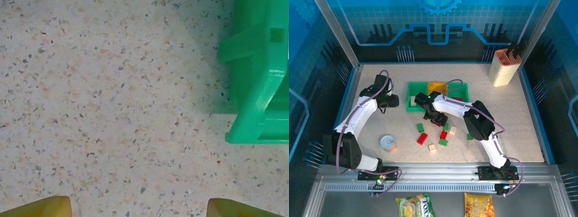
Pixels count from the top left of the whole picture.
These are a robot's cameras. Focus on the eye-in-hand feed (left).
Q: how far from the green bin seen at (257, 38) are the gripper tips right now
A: 4.2 inches
